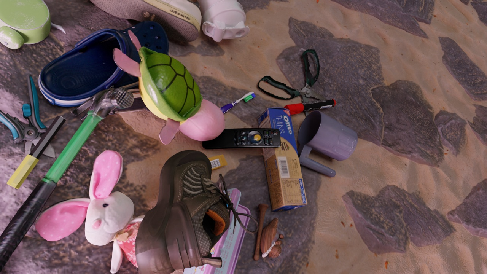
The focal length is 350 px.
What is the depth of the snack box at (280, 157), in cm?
71.4
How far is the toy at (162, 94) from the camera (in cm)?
58.9
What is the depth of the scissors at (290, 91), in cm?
84.3
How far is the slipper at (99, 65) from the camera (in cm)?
61.5
